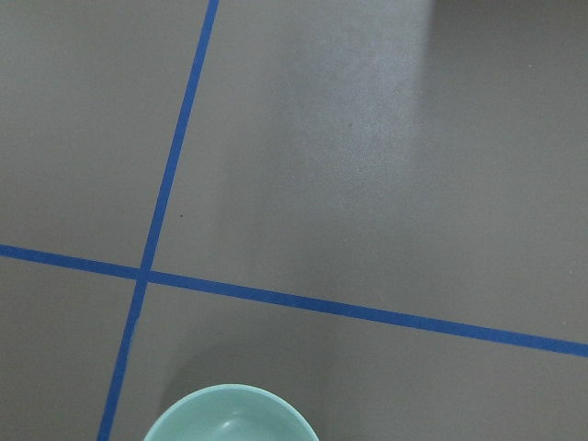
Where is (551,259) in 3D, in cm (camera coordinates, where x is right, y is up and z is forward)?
(21.8, -3.4, 35.8)

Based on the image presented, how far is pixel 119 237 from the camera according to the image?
380 mm

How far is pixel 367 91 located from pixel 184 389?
0.309 meters

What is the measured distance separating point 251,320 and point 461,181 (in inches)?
8.67

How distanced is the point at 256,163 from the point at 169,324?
161mm

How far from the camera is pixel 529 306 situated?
13.82 inches

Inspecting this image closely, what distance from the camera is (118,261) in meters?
0.375

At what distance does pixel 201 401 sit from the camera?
303mm

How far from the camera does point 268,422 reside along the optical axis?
327mm

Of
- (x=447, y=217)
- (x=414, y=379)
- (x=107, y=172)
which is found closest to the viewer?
(x=414, y=379)

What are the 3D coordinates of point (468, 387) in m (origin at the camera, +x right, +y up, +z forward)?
(0.140, -0.135, 0.340)

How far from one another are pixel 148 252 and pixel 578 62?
433 millimetres

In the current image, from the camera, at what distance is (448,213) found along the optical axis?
370mm

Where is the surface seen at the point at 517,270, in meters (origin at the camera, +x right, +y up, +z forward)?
(0.189, -0.044, 0.357)

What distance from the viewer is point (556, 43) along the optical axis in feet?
1.309

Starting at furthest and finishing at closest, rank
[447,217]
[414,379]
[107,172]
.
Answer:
[107,172] > [447,217] > [414,379]

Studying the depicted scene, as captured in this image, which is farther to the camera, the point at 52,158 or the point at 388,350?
the point at 52,158

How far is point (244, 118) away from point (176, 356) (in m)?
0.220

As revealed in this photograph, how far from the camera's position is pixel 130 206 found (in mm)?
386

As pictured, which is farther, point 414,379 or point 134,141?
point 134,141

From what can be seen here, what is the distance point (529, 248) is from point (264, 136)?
0.252 meters

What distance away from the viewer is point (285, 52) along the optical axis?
0.410m
